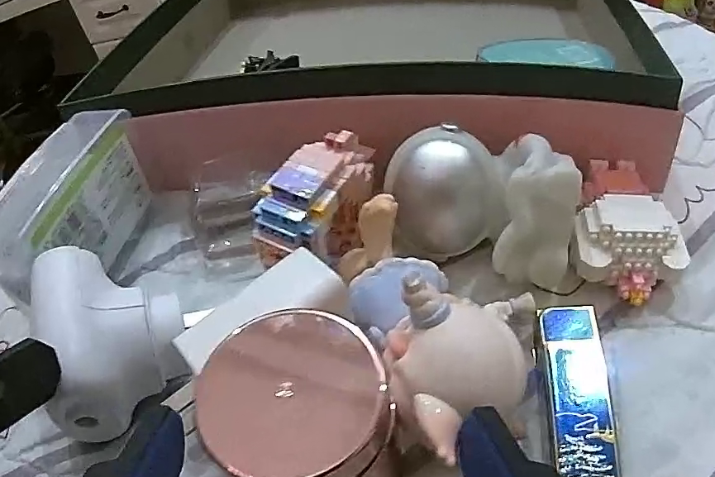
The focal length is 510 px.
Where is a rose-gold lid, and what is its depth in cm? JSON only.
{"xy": [294, 407], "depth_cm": 10.9}
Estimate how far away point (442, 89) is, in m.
0.174
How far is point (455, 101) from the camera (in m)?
0.174
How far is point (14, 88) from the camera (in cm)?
152.2
